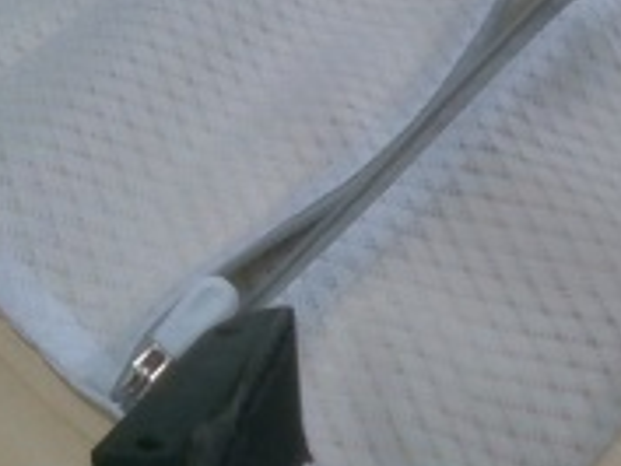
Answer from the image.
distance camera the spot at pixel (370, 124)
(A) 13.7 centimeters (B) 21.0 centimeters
(B)
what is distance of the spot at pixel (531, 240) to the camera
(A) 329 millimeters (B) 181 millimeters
(B)
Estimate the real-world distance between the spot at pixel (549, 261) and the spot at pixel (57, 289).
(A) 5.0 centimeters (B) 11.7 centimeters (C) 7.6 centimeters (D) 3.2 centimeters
(B)
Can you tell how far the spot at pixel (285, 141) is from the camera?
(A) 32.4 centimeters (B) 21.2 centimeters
(B)
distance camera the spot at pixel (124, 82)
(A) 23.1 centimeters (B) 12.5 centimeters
(A)
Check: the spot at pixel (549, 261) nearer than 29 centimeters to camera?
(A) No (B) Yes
(B)
